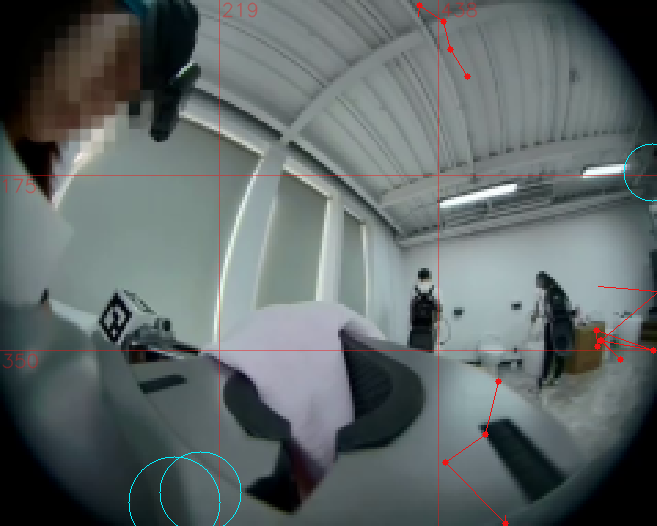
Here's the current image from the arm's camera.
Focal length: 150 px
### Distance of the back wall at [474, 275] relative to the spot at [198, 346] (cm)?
392

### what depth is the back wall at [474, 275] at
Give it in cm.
230

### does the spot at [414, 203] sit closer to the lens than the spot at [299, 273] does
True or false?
false

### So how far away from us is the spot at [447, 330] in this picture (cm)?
234

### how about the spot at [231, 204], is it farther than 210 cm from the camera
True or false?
false

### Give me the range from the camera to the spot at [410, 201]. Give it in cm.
246

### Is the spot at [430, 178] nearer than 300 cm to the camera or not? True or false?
true

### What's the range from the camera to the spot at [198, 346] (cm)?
84

